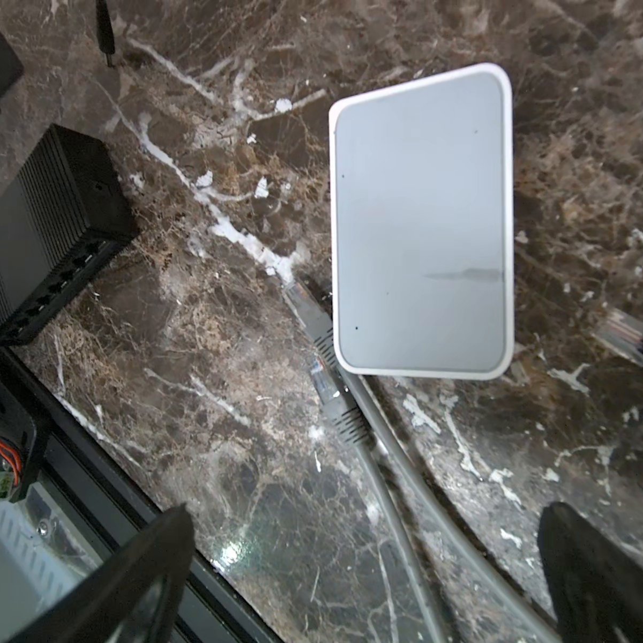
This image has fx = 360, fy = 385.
- true width of the flat white plastic switch: 2.8 in
- the grey Ethernet plug camera distance: 6.6 in
